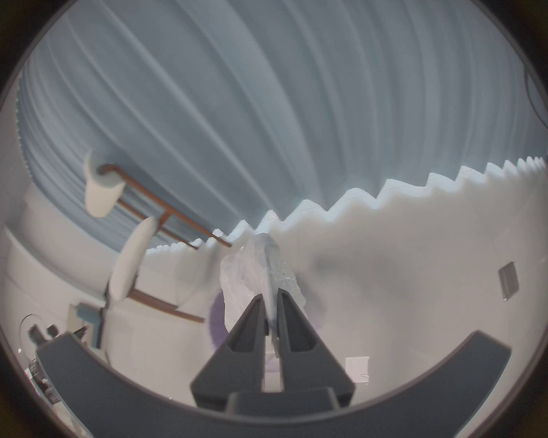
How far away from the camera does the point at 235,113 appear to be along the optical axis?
0.357 metres

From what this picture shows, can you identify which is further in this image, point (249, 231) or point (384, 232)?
point (249, 231)

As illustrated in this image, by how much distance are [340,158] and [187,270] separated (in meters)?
1.081

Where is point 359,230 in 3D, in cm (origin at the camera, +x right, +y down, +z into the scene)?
(33.3, 4.3, 51.7)

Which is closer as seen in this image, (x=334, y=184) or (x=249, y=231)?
(x=334, y=184)

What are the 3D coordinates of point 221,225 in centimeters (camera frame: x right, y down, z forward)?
(-28.8, 3.4, 79.6)

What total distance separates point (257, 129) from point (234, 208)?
34.2cm

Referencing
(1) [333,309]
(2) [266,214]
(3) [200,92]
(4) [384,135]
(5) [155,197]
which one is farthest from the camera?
(2) [266,214]

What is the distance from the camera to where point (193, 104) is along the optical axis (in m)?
0.290

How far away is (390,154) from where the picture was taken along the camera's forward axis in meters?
0.404

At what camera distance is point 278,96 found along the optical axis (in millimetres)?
280

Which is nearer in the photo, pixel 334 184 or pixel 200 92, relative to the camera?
pixel 200 92

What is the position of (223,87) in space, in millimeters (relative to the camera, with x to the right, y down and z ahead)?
(-134, -352, 300)

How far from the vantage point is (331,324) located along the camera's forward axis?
1.284ft

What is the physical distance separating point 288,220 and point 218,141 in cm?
46.8

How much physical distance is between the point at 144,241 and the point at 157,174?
0.285 meters

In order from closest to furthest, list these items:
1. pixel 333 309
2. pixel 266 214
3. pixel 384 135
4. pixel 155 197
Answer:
pixel 384 135 → pixel 333 309 → pixel 155 197 → pixel 266 214

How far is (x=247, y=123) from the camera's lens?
391 millimetres

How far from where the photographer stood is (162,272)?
1.047 meters

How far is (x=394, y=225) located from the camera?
1.470 feet

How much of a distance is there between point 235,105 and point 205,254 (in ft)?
2.747

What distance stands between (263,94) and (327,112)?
182 mm

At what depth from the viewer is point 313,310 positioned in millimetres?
445
